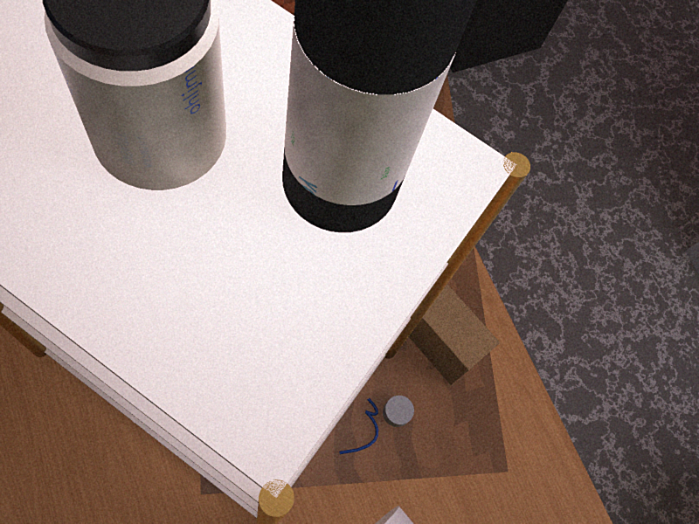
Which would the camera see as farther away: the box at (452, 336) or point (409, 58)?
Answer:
the box at (452, 336)
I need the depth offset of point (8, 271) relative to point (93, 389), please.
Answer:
-46.2 centimetres
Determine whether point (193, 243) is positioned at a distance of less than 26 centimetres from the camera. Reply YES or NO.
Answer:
NO
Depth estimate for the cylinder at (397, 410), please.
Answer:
90.5 centimetres
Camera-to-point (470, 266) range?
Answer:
101.5 centimetres
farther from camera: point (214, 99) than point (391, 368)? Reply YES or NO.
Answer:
NO
